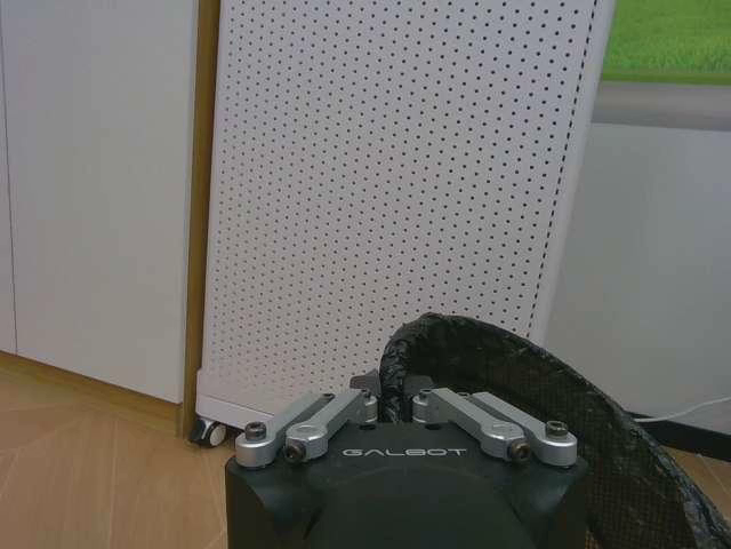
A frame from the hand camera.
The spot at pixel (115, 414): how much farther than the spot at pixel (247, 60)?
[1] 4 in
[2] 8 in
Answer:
2
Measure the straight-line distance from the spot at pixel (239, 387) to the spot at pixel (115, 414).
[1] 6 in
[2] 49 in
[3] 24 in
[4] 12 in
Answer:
4
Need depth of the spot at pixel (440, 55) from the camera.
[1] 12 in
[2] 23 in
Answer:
2
